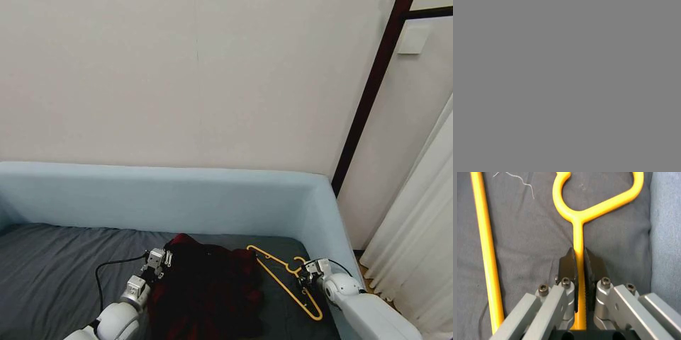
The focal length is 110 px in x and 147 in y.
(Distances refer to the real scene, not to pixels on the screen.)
point (489, 203)–point (626, 247) distance	0.183 meters
more distant of point (500, 178) / point (589, 274)	Point (500, 178)
point (471, 318) camera distance	0.130 meters
Distance (point (471, 318), point (554, 247))	0.113 meters
point (632, 304) z-depth	0.064 meters
camera depth of point (554, 247)	0.144 meters
distance camera to point (626, 247)	0.139 meters
